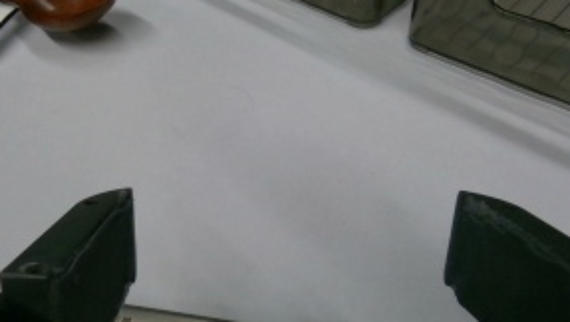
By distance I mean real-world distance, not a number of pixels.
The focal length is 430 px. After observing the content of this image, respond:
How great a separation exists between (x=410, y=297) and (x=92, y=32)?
0.226 metres

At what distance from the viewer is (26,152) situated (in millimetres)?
190

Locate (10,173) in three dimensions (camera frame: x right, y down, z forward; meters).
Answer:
(-0.122, 0.006, 0.182)

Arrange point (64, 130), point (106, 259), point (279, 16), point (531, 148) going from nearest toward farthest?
1. point (106, 259)
2. point (531, 148)
3. point (64, 130)
4. point (279, 16)

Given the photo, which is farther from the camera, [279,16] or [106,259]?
[279,16]

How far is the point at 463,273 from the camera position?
0.092 m

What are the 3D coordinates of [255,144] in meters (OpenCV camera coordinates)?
(-0.013, -0.007, 0.185)

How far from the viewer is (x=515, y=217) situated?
0.272ft

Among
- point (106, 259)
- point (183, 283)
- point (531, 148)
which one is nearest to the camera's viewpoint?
point (106, 259)

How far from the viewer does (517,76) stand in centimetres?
19.4

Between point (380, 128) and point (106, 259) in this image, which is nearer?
point (106, 259)

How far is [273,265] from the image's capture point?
0.484 feet

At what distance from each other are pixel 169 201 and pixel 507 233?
12.2 centimetres

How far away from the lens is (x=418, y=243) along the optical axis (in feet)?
0.493

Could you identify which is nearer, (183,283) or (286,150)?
(183,283)

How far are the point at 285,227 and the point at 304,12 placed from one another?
140mm

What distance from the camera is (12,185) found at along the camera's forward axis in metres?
0.177

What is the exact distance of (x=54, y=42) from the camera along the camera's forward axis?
0.247 m

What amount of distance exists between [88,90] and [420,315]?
0.185m

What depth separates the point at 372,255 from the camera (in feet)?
0.487

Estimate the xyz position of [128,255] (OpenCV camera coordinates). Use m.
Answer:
(-0.032, 0.019, 0.084)

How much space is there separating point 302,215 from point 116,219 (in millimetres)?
91

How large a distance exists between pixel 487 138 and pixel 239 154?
0.100m
